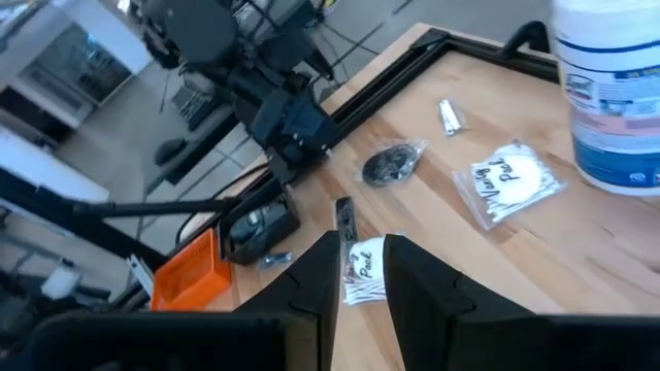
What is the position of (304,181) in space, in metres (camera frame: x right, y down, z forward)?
(-0.050, -0.010, 0.661)

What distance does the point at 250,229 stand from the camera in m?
0.602

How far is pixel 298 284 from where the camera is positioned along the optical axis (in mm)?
68

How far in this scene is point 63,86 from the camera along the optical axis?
4777 millimetres

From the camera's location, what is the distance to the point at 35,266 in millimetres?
3217

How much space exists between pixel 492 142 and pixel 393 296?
0.440m

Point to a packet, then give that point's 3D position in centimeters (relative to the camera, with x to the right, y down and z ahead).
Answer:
(362,271), at (4.2, 11.0, 43.6)

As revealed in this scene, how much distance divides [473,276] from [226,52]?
0.356 m

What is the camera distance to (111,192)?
3.682m

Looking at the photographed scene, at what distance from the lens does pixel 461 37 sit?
633 mm

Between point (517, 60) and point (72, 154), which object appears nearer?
point (517, 60)

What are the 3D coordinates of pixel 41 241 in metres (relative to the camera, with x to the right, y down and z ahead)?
(-3.323, 0.632, 3.817)

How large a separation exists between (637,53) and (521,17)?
2.091 m

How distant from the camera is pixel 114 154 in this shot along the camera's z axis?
4169 mm

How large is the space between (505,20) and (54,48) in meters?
5.571

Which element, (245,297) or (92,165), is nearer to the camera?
(245,297)

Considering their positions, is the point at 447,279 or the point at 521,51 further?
the point at 521,51

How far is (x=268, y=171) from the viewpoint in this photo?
0.721 meters
